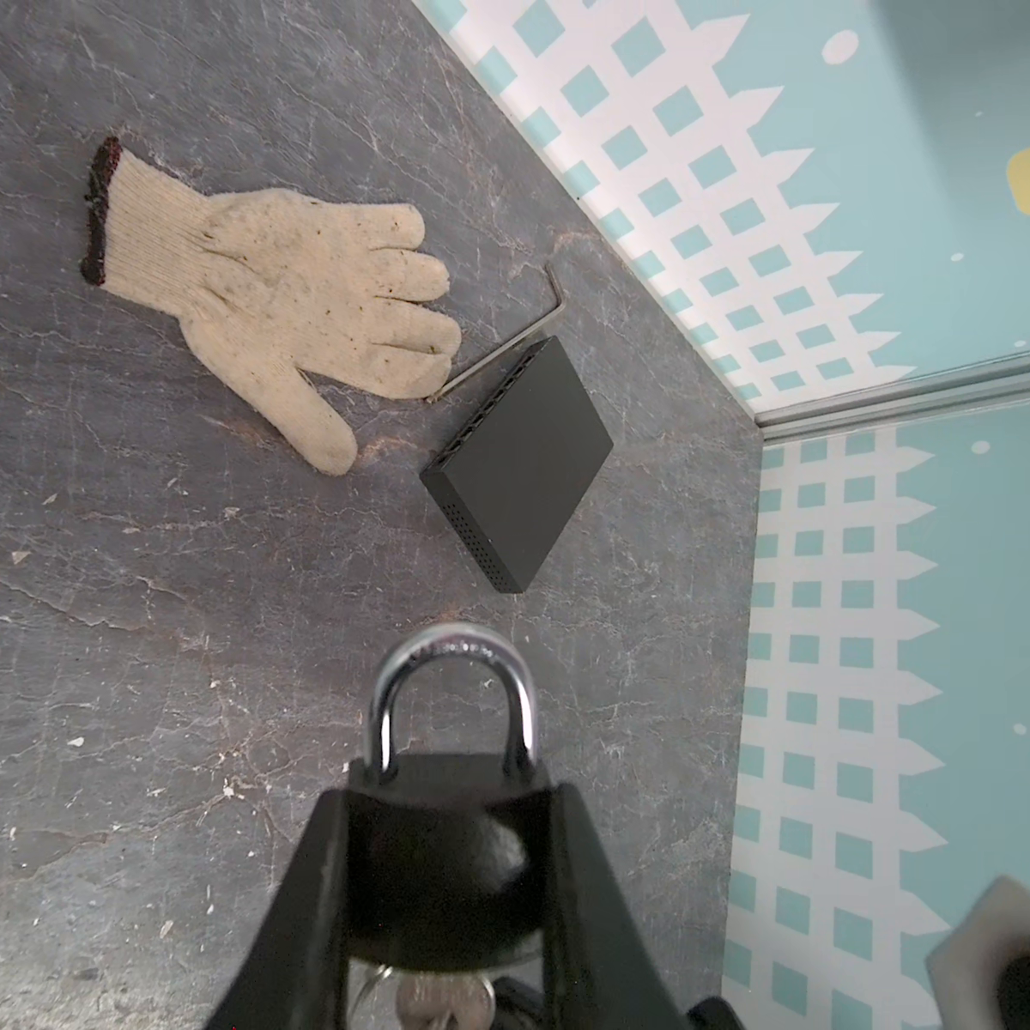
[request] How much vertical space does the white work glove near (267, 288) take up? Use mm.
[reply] 16
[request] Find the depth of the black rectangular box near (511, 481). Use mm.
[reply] 389
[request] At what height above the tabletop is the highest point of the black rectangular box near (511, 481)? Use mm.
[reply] 27
